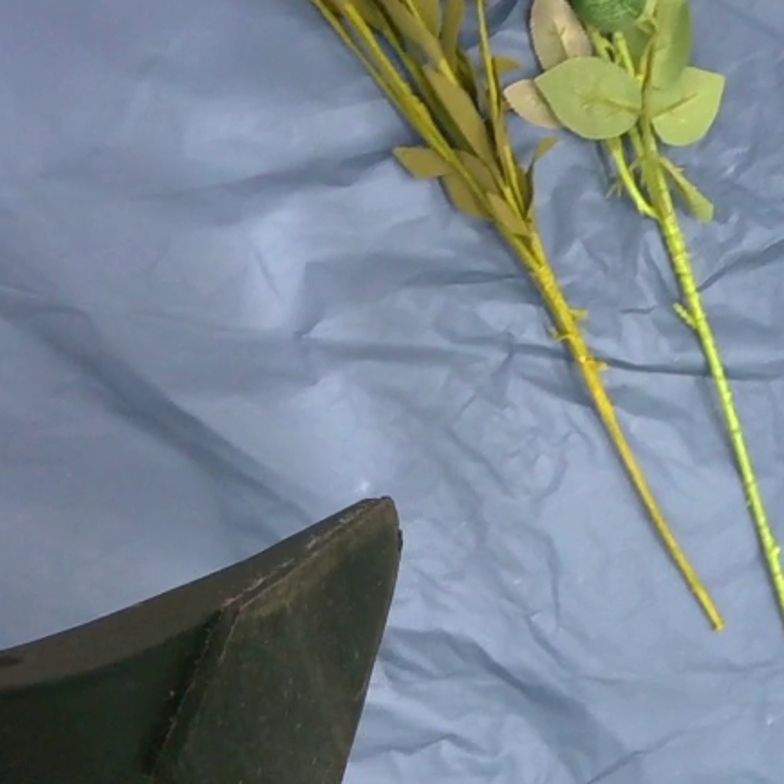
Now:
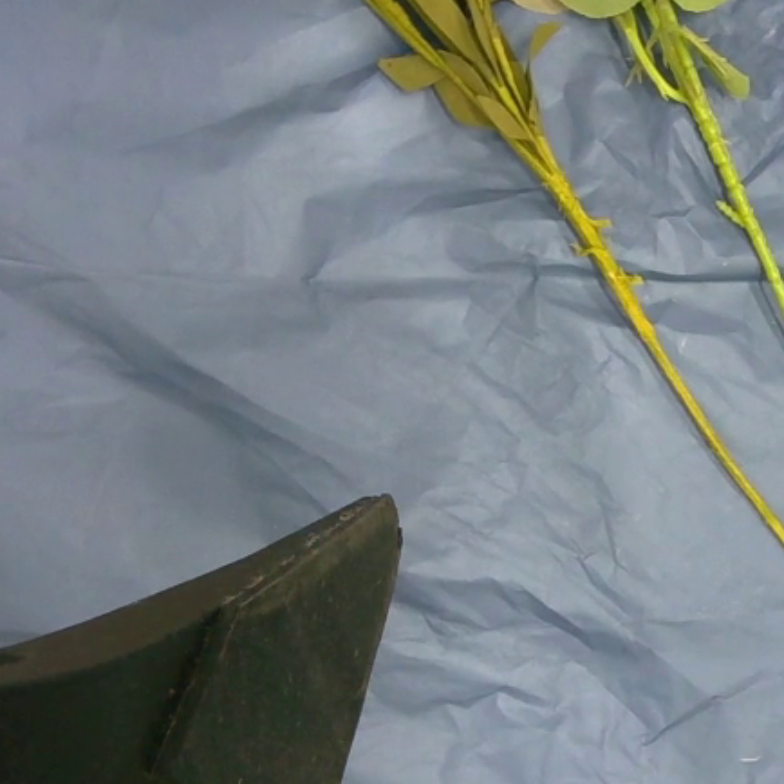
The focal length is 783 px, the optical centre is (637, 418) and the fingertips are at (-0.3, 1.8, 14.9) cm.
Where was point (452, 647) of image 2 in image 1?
[404, 694]
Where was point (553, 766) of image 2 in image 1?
out of view
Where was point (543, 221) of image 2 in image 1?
[524, 305]
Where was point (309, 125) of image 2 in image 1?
[320, 196]
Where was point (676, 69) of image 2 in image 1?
[652, 190]
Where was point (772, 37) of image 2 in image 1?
[731, 173]
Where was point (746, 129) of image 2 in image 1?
[704, 246]
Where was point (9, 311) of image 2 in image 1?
[5, 337]
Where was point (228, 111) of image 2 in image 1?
[244, 173]
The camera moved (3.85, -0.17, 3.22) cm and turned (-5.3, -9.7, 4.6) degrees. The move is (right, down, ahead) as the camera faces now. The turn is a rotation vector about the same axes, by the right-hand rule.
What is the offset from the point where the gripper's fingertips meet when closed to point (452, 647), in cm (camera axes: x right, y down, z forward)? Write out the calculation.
Same point in image 1: (404, 694)
Lens distortion: small
Without the rotation = (404, 694) rotated by (5.3, 9.7, -4.6) degrees = (565, 619)
Disparity in x = 565 - 452 = 113 px
Pixels from centre = 565 - 637 = -72 px
Depth = (focal length × move right - pixels from centre × move ahead) / disparity = (783 × 3.85 - (-72) × 3.22) / 113 = (3014.55 - (-231.84)) / 113 = 3246.39 / 113 = 28.7 cm
Right of the camera = (x - centre x) × depth / focal length = (452 - 637) × 28.7 / 783 = -6.8 cm
Down from the camera = (y - centre y) × depth / focal length = (647 - 418) × 28.7 / 783 = 8.4 cm
From the fingertips = (right, down, depth) - fingertips = (-6.8, 8.4, 28.7) - (-0.3, 1.8, 14.9) = (-6.5, 6.6, 13.8) cm
Between the fingers? no
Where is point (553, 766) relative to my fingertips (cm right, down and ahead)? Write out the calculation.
Same point in image 1: out of view, so can't triangulate
Estimated depth ≈ 30.7 cm
Right of the camera ≈ -3.3 cm
Down from the camera ≈ 13.8 cm
From the fingertips = (right, down, depth) - fingertips = (-3.3, 13.8, 30.7) - (-0.3, 1.8, 14.9) = (-3.0, 12.0, 15.8) cm
Between the fingers? no
